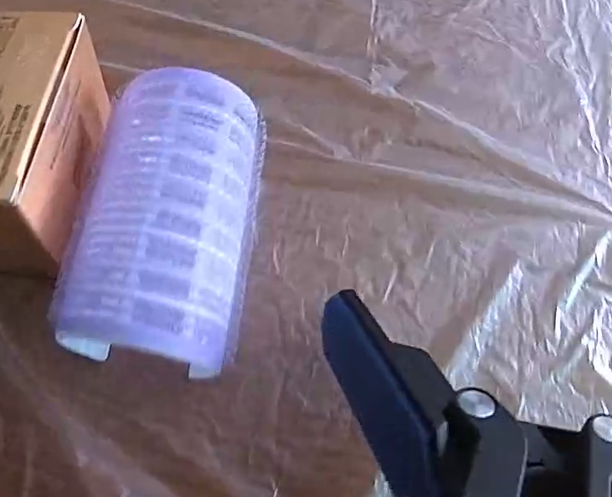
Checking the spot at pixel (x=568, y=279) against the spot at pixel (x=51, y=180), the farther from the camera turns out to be the spot at pixel (x=568, y=279).
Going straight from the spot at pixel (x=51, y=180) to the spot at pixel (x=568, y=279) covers 0.15 m.
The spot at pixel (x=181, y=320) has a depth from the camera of 0.10 m.
